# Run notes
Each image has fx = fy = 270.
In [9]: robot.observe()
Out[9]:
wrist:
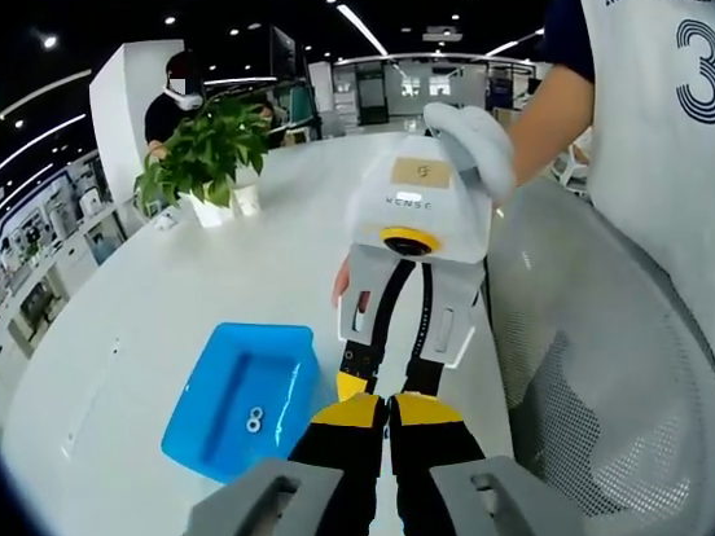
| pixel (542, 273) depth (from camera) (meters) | 0.267 |
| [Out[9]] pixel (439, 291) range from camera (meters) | 0.160 |
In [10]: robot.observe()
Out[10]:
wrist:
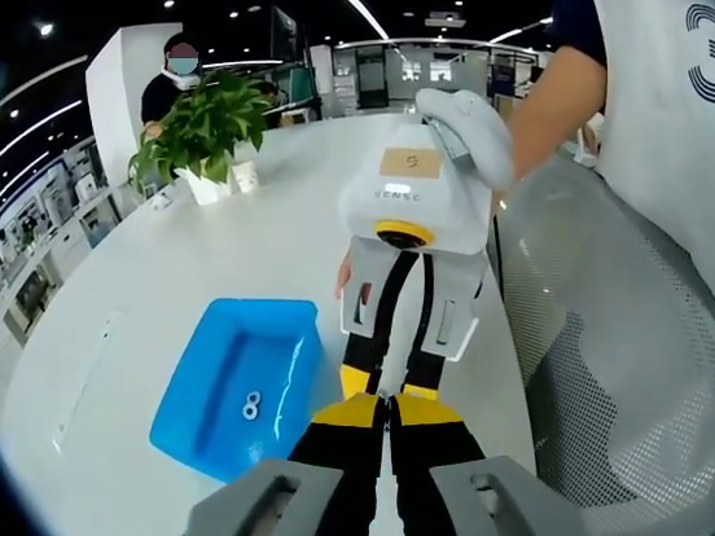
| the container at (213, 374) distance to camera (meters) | 0.236 |
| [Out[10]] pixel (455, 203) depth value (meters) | 0.103 |
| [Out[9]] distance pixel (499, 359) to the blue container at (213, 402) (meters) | 0.319 |
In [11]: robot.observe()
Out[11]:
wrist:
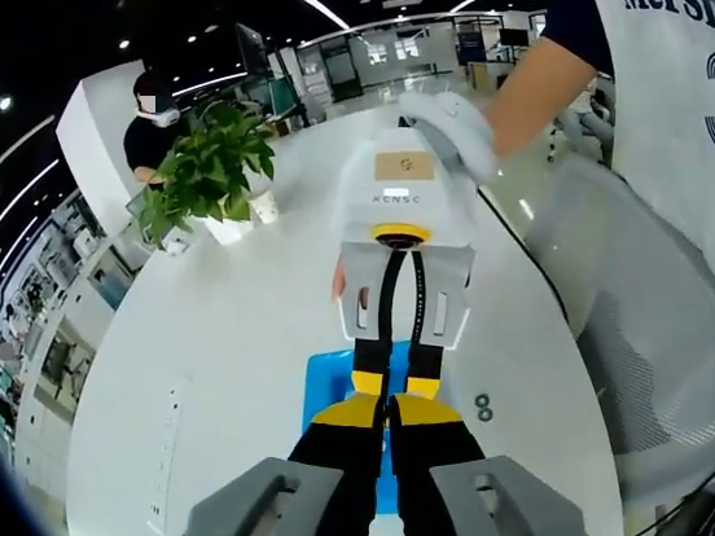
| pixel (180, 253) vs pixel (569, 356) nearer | pixel (569, 356) |
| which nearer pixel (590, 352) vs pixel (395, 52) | pixel (590, 352) |
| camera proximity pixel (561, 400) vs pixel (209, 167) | pixel (561, 400) |
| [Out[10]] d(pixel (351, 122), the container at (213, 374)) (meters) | 1.449 |
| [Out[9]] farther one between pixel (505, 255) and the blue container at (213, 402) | pixel (505, 255) |
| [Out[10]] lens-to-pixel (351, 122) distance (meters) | 1.360 |
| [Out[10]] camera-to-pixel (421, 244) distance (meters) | 0.121 |
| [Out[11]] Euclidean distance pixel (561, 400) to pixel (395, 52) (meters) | 6.134 |
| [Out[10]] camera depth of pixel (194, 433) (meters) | 0.187 |
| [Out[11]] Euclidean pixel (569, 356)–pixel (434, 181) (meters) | 0.277 |
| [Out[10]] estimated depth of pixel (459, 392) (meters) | 0.205 |
